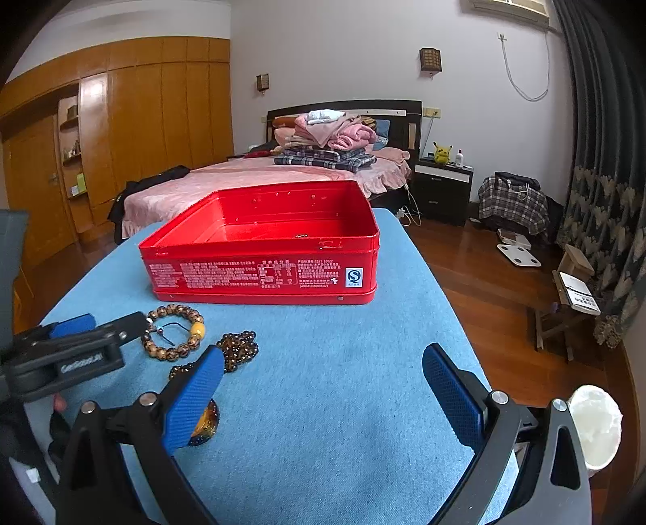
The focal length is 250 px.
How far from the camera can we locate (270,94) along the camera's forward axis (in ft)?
8.231

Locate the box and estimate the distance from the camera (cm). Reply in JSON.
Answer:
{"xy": [263, 267], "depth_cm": 20.5}

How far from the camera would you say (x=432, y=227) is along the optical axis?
1730mm

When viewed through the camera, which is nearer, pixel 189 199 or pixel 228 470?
pixel 228 470

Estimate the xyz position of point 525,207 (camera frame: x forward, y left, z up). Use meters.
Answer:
(1.402, -1.584, 0.533)

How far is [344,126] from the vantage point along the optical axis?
3.923 ft

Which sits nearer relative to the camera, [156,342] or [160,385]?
[160,385]

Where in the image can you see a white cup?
(594, 424)

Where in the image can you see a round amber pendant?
(204, 420)

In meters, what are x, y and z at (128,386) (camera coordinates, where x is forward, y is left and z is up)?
(0.138, 0.156, -0.089)

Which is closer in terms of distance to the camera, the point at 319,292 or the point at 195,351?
the point at 195,351

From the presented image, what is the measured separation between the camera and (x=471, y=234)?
162.8 centimetres

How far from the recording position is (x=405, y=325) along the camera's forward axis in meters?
0.199

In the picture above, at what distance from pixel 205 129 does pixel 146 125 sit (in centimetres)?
91.7

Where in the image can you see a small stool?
[565,307]

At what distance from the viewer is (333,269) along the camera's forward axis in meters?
0.205

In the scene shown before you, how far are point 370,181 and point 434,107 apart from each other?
1189 mm

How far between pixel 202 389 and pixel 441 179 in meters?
1.997

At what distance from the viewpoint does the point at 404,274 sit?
0.876ft

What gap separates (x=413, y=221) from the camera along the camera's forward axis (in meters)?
1.823

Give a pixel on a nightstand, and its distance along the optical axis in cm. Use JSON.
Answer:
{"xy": [442, 190], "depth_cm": 168.0}

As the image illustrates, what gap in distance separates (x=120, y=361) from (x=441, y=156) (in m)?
2.082
